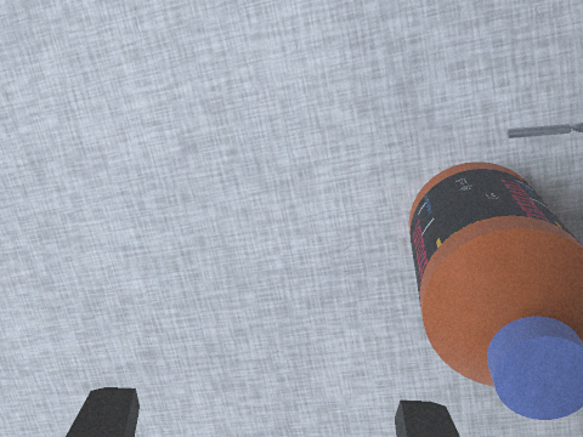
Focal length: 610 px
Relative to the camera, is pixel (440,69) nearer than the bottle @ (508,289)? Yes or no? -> no
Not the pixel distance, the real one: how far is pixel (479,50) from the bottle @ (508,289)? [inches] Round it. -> roughly 6 inches
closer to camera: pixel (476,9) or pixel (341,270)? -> pixel (476,9)
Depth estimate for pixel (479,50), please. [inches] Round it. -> roughly 12 inches
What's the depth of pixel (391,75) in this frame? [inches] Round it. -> roughly 12 inches
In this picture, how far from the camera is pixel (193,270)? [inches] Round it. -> roughly 14 inches
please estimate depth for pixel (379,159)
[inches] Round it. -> roughly 13 inches
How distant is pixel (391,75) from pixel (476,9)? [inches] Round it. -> roughly 2 inches
